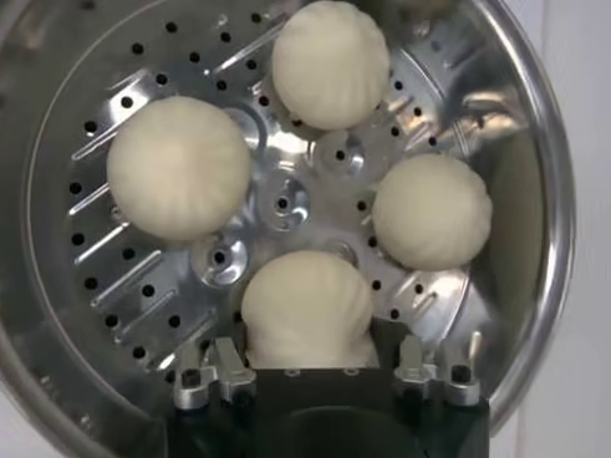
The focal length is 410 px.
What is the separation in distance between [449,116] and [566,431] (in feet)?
1.214

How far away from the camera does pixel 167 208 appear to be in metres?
0.200

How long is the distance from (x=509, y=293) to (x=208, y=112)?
19.8 centimetres

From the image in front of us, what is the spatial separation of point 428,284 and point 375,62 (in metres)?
0.141

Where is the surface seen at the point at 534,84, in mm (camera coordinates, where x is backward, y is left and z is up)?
(-243, -133, 84)

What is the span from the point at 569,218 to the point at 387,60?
13.6cm

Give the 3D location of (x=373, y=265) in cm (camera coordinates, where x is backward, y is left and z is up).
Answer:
(-26.4, -4.4, -2.4)

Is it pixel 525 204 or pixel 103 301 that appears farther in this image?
pixel 525 204

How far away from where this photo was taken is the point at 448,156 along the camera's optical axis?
0.258 m

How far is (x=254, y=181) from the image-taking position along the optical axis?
0.821ft

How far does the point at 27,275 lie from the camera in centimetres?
19.2

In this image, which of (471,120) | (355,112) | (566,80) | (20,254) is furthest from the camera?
(566,80)

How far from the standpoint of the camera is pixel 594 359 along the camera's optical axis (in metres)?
0.450

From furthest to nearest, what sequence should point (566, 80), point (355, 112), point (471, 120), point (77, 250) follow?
point (566, 80)
point (471, 120)
point (355, 112)
point (77, 250)

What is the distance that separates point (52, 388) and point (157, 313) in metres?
0.068

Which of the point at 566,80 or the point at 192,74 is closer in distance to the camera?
the point at 192,74

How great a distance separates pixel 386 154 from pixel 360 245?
0.062 metres

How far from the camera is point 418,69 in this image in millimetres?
276

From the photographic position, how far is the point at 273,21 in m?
0.264

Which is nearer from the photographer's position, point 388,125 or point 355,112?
point 355,112

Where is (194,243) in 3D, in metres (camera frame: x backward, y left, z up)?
(-0.236, 0.065, -0.008)

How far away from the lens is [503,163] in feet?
0.847

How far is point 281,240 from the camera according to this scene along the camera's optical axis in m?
0.250
